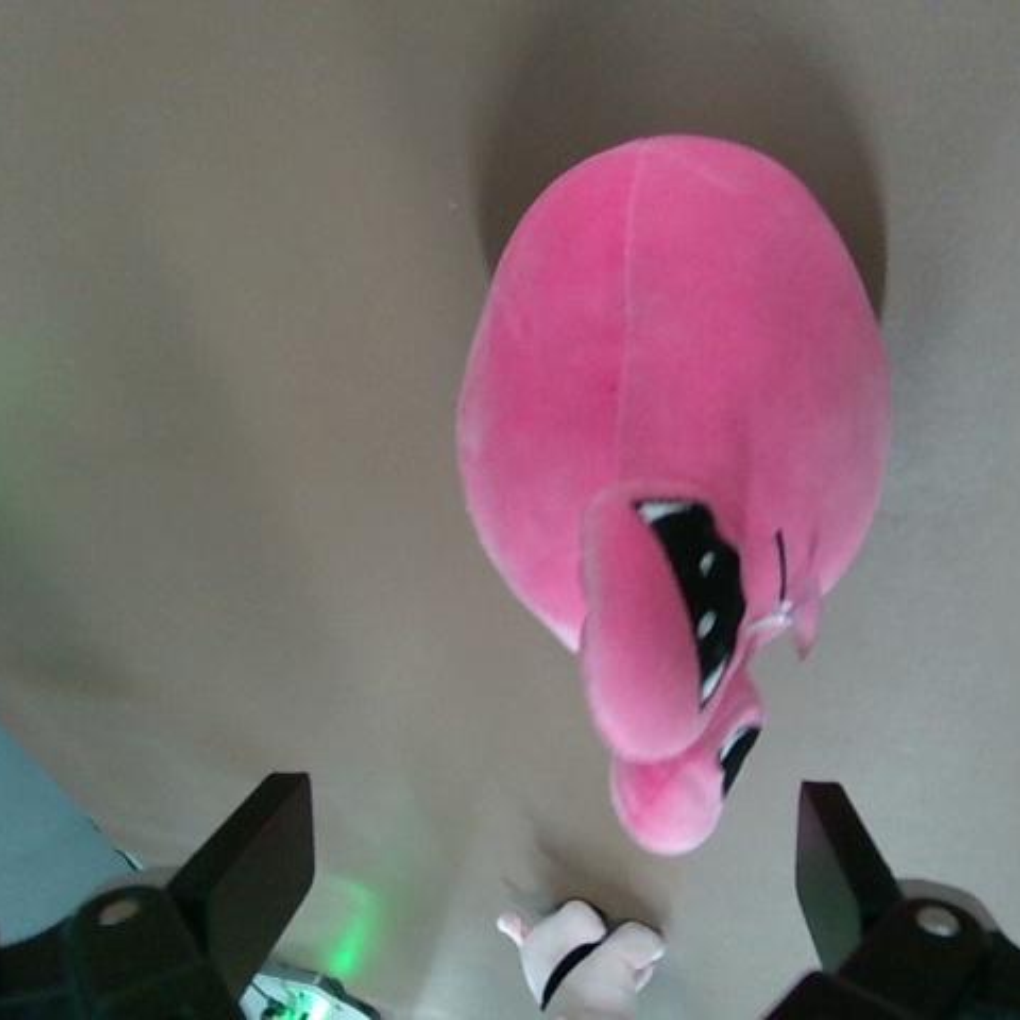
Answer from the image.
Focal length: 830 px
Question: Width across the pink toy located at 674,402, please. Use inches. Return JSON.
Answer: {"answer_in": 5.4}

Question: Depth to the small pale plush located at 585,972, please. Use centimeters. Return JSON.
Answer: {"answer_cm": 67.0}

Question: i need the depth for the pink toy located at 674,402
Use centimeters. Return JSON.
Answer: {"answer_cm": 20.6}

